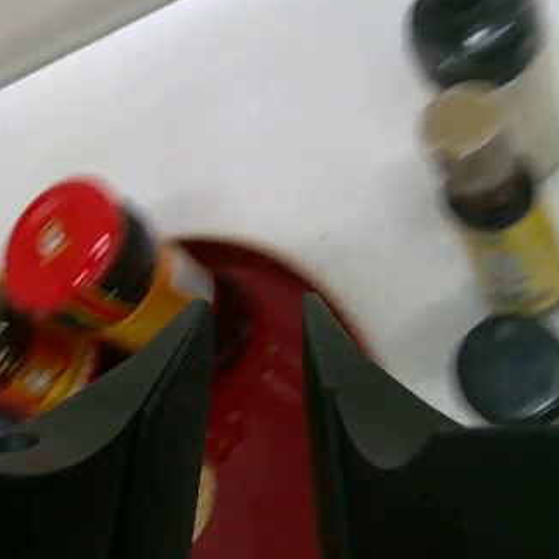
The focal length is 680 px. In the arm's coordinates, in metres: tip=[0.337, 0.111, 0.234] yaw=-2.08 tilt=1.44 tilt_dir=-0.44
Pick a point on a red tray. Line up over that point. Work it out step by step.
Red tray: at (257, 558)
Where the gripper would land: (483, 479)
Error right in the image ≈ -0.117 m
Error up in the image ≈ -0.028 m
Image right, in the arm's axes = (cos(yaw), sin(yaw)) = (cos(-2.08), sin(-2.08)) = (-0.487, -0.873)
Image up, in the arm's axes = (-sin(yaw), cos(yaw)) = (0.873, -0.487)
Move = error right * image right + error up * image up = -0.117 * (-0.487, -0.873) + (-0.028) * (0.873, -0.487) = (0.033, 0.116) m
Target = tip + move = (0.337, 0.111) + (0.033, 0.116) = (0.370, 0.227) m
Distance to move = sqrt(0.033^2 + 0.116^2) = 0.121 m
Lined up before moving (within 0.02 m)? 0.121 >= 0.02, so no
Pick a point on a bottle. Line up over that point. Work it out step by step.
Bottle: at (499, 209)
Where the gripper would land: (483, 479)
Error right in the image ≈ 0.043 m
Error up in the image ≈ 0.073 m
Image right, in the arm's axes = (cos(yaw), sin(yaw)) = (cos(-2.08), sin(-2.08)) = (-0.487, -0.873)
Image up, in the arm's axes = (-sin(yaw), cos(yaw)) = (0.873, -0.487)
Move = error right * image right + error up * image up = 0.043 * (-0.487, -0.873) + 0.073 * (0.873, -0.487) = (0.043, -0.073) m
Target = tip + move = (0.337, 0.111) + (0.043, -0.073) = (0.380, 0.038) m
Distance to move = sqrt(0.043^2 + (-0.073)^2) = 0.085 m
Lined up before moving (within 0.02 m)? 0.085 >= 0.02, so no
